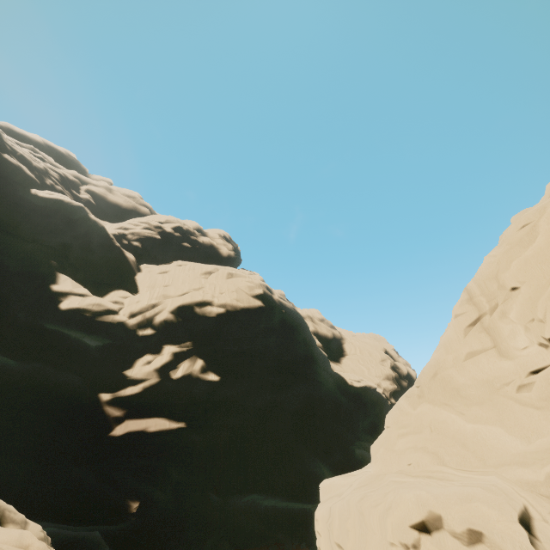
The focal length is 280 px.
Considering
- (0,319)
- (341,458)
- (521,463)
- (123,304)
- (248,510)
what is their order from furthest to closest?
1. (341,458)
2. (123,304)
3. (248,510)
4. (0,319)
5. (521,463)

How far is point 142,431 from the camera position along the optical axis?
28172mm

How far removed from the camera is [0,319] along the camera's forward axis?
29.4m

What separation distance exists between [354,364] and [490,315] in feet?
209

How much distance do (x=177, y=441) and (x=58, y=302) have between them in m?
21.7

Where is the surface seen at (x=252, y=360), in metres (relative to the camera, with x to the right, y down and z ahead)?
(-3.37, 12.67, 40.75)

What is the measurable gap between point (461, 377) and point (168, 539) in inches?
1158

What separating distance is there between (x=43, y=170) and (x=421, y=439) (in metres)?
76.5

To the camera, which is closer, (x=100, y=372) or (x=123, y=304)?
(x=100, y=372)

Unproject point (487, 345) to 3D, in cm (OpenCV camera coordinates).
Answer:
(1159, 382, 1498)

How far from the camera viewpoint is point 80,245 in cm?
4600

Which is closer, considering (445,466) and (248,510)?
(445,466)

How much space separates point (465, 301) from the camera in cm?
1692

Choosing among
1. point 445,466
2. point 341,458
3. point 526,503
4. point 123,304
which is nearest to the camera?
point 526,503

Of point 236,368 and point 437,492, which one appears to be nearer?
point 437,492

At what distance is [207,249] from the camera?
67688 mm

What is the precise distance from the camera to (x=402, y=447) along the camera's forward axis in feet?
47.3

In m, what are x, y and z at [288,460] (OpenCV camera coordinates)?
(1.76, 24.50, 36.38)

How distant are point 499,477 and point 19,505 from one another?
29.0 meters

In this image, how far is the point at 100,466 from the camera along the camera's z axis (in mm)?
24891

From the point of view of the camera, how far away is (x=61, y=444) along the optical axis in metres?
23.9

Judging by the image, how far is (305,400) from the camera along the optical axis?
46531 millimetres

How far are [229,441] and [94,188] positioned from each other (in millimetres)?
66665
